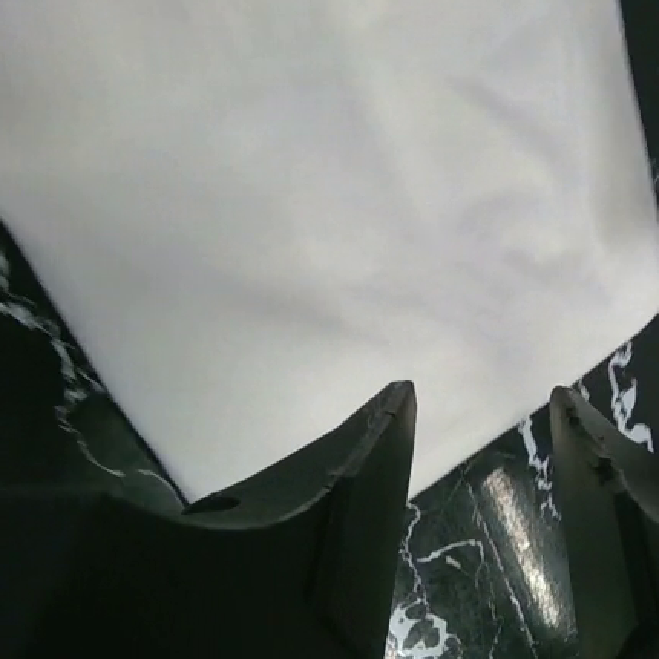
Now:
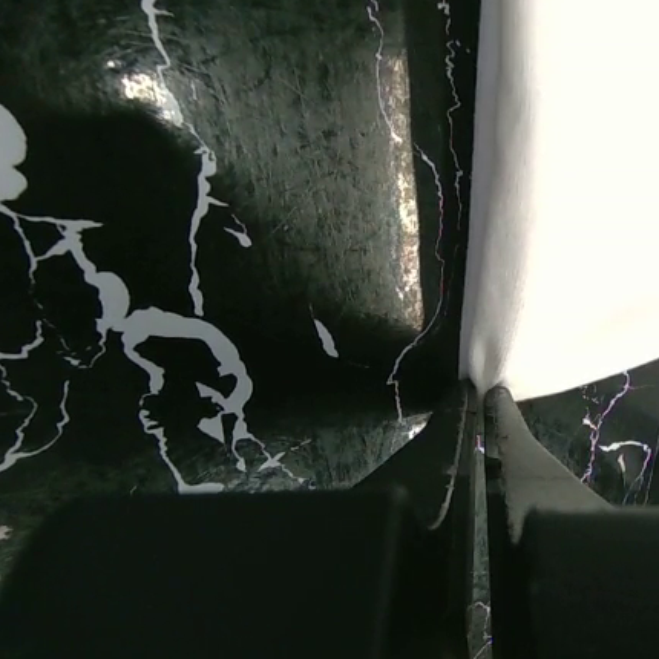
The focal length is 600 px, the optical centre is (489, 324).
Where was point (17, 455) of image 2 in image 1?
out of view
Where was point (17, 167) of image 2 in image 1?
out of view
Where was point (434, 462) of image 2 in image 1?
on the gripper
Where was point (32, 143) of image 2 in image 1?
out of view
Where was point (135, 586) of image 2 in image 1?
on the gripper
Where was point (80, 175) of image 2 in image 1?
out of view
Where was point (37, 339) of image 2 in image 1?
out of view
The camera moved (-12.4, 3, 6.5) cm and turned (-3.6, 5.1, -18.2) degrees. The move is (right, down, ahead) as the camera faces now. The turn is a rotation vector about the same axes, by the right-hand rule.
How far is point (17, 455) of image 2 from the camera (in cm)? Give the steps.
In image 1: out of view, so can't triangulate
Depth ≈ 9.4 cm
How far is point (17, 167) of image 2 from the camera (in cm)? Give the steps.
In image 1: out of view, so can't triangulate
Depth ≈ 8.0 cm
